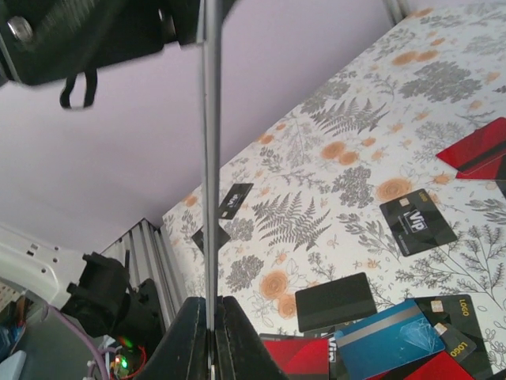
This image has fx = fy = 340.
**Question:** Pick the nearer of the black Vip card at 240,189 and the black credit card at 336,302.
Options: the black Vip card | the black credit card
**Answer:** the black credit card

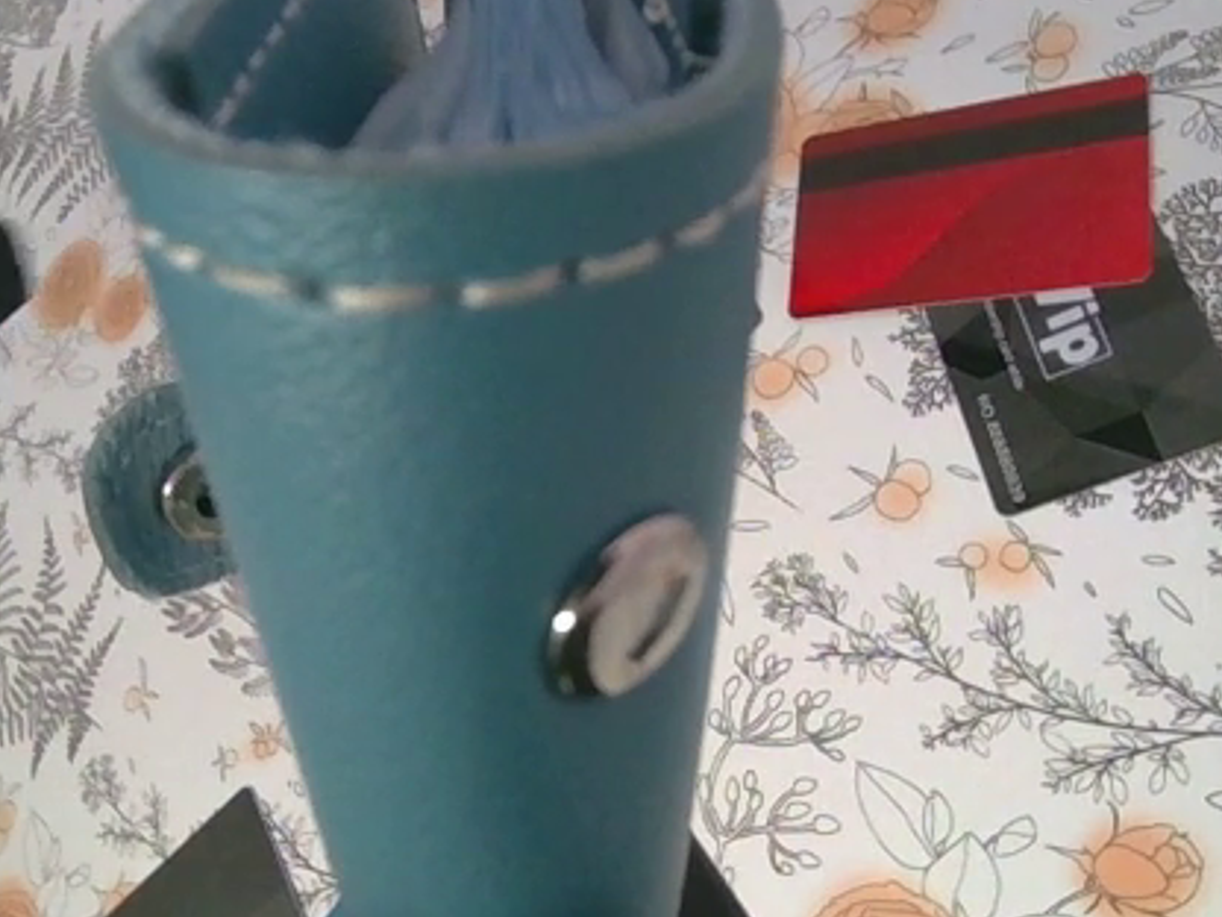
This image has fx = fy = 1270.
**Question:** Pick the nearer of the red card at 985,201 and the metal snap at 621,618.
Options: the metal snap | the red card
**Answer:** the metal snap

